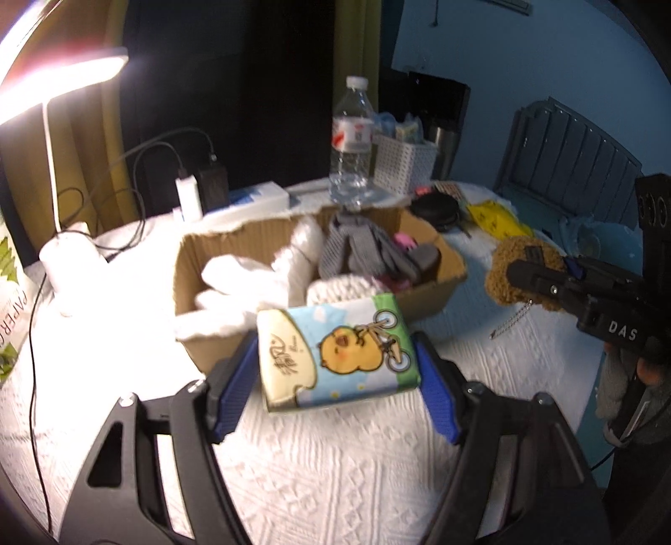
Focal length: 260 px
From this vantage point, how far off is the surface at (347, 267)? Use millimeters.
259 millimeters.
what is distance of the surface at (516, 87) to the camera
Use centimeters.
121 centimeters.
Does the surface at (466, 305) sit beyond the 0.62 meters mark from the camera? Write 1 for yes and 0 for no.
0
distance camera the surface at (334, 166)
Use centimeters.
40 centimeters.
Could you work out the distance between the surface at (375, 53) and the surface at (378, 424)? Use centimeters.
116 centimeters.
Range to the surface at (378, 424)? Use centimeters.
18 centimeters.
